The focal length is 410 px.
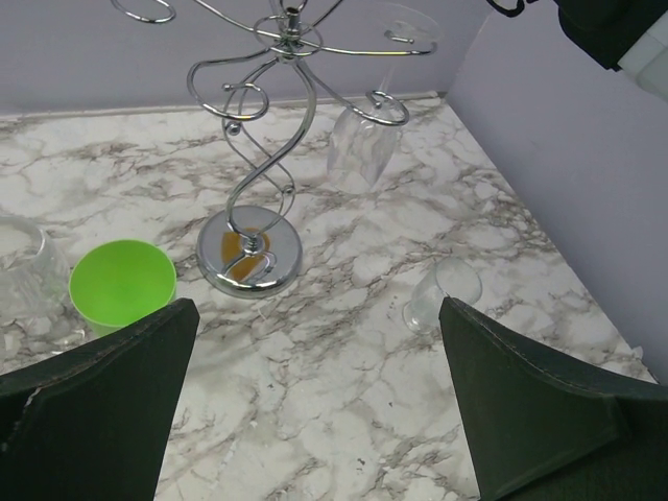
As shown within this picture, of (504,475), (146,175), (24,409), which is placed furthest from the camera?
(146,175)

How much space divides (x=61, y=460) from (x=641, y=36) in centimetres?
36.5

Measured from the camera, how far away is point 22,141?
584 mm

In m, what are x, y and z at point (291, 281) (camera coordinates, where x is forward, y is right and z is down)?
(0.574, -0.064, 0.036)

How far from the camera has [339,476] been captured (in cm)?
45.9

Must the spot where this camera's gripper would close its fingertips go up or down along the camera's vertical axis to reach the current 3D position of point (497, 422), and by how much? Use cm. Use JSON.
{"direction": "down", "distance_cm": 2.2}

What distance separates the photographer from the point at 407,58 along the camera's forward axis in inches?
33.27

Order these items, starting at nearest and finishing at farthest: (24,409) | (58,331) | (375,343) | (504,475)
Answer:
(24,409) → (504,475) → (58,331) → (375,343)

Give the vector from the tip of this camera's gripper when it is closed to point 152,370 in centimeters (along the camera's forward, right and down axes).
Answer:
(-3.5, -4.5, 1.3)

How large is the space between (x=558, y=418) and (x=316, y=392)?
0.458m

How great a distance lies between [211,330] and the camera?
509 mm

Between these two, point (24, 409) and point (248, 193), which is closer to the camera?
point (24, 409)

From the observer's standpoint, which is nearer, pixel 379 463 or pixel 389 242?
pixel 379 463

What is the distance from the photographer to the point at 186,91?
700 millimetres

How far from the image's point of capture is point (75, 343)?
0.458 m

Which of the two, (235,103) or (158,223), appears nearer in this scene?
(158,223)

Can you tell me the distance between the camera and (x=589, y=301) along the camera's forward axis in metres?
0.716

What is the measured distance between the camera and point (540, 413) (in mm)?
78

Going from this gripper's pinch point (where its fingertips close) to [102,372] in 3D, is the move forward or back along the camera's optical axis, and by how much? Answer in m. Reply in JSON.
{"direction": "back", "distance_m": 0.059}

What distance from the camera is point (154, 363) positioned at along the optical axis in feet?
0.378

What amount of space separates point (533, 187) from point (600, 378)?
0.844 metres

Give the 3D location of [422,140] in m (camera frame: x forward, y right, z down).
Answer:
(0.837, 0.174, -0.236)

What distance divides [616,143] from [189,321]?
2.525 ft

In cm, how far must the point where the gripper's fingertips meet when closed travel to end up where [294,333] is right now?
40.0

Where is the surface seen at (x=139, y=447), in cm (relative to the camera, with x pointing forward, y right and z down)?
(10.6, -5.2, 5.0)

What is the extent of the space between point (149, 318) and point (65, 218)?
0.520 meters

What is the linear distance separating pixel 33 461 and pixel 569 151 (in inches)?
33.84
